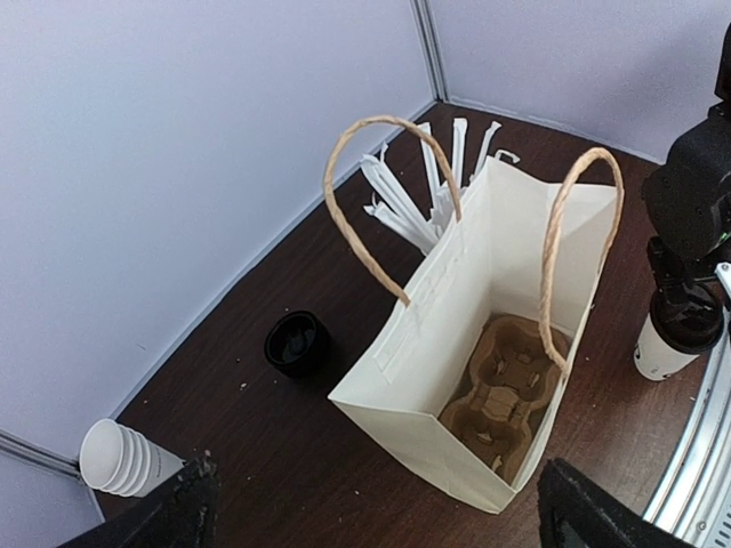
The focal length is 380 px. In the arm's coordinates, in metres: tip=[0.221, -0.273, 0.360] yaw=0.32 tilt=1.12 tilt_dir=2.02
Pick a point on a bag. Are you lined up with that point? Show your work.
Bag: pixel (496, 263)
Going straight down, the gripper lands at: (463, 528)
Offset right in the picture: about 0.066 m
Offset up in the picture: about 0.229 m
Picture right, in the arm's axes = (cos(yaw), sin(yaw)) = (cos(0.32), sin(0.32)) = (0.949, 0.315)
Picture up, in the arm's axes = (-sin(yaw), cos(yaw)) = (-0.315, 0.949)
Move = offset right * picture right + offset up * picture up = 0.066 * (0.949, 0.315) + 0.229 * (-0.315, 0.949) = (-0.010, 0.238) m
Target = tip + move = (0.221, -0.273) + (-0.010, 0.238) = (0.211, -0.035) m
Distance to move = sqrt((-0.010)^2 + 0.238^2) = 0.238 m
Lined up (within 0.02 m)? 0.238 >= 0.02, so no
